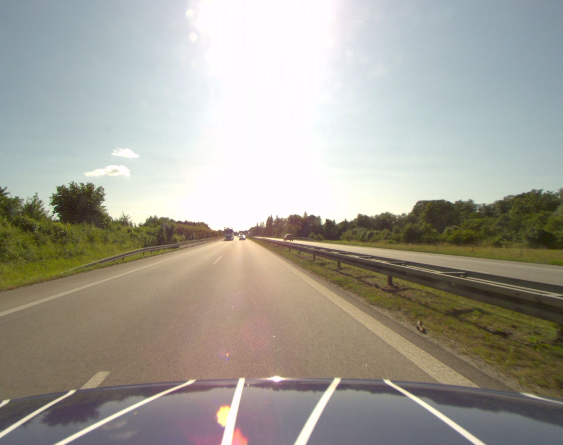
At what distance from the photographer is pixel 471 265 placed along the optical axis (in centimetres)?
1562

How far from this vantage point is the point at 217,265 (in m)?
14.9

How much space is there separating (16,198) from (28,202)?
1758 millimetres

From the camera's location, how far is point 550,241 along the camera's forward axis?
4972 centimetres

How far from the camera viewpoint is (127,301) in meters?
6.93

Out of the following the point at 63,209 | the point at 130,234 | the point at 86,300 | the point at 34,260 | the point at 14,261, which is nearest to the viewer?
the point at 86,300

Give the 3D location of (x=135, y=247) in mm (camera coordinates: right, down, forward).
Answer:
(-15775, 2635, 27883)

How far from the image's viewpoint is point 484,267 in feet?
49.2

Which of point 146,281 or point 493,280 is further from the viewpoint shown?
point 493,280

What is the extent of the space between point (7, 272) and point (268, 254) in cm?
1556

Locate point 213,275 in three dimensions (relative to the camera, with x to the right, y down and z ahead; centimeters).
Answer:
(-296, 220, 1132)

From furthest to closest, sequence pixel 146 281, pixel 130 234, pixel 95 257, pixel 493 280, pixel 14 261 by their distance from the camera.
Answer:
1. pixel 130 234
2. pixel 95 257
3. pixel 14 261
4. pixel 493 280
5. pixel 146 281

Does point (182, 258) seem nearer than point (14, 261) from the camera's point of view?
No

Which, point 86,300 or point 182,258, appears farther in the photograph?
point 182,258

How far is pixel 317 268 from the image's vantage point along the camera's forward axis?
1266 centimetres

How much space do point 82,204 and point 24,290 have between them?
18619 mm

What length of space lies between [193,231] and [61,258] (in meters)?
36.9

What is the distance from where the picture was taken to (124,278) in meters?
11.1

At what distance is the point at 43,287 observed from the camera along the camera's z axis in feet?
30.1

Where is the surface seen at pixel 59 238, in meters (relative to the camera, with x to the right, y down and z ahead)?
(-15.28, 1.10, 17.19)

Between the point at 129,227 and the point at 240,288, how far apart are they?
95.7 ft

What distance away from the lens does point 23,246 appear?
13.6m

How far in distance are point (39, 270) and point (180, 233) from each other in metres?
29.6
